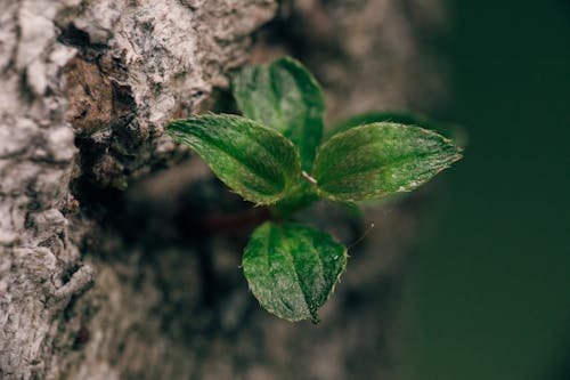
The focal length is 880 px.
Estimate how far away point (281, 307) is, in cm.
11.5
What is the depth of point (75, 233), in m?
0.122
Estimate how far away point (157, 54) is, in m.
0.116
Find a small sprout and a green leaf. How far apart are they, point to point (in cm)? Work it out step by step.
Small sprout: pixel (304, 175), depth ≈ 12.1 cm
Green leaf: pixel (380, 161), depth ≈ 11.7 cm
Offset across the image ≈ 1.0 cm
Depth offset = 12.1 − 11.7 = 0.4 cm
Total distance = √(offset across the image² + depth offset²) = √(1.0² + 0.4²) = 1.1 cm
